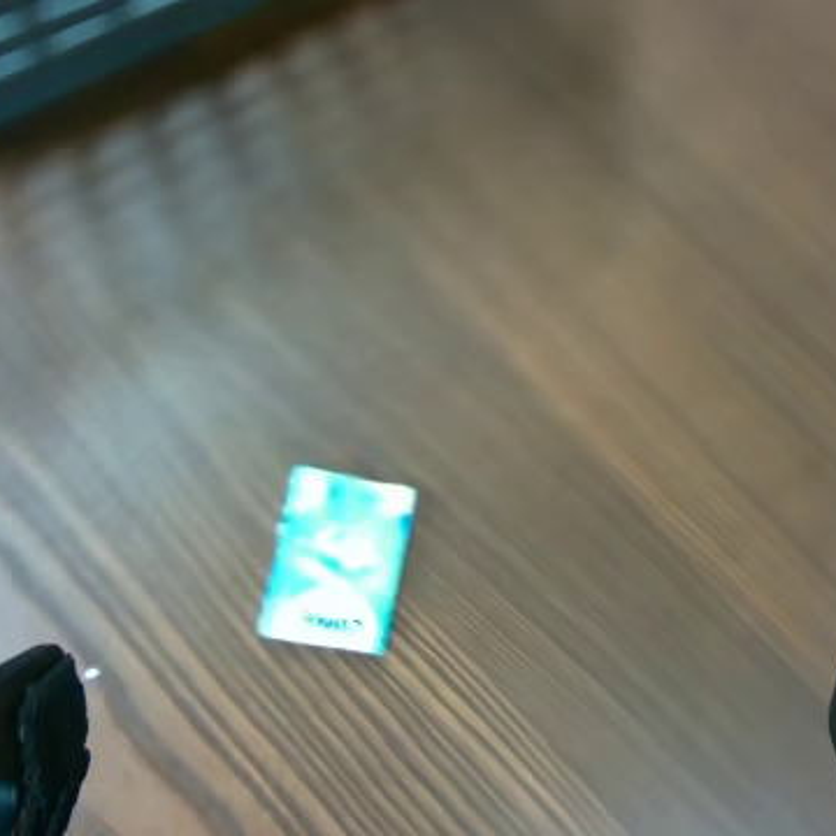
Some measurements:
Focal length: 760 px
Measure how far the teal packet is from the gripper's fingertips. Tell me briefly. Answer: I'd put it at 23.7 cm.
